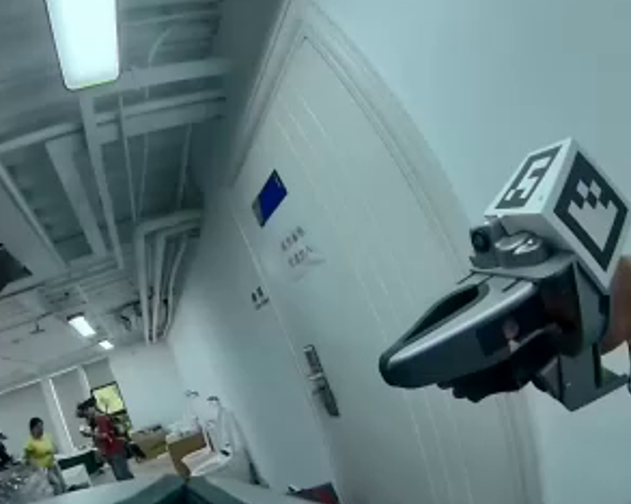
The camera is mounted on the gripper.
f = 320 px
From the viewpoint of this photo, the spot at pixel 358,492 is 138 cm away.
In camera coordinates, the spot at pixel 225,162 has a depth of 169 cm.
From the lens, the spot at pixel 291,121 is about 118 cm away.
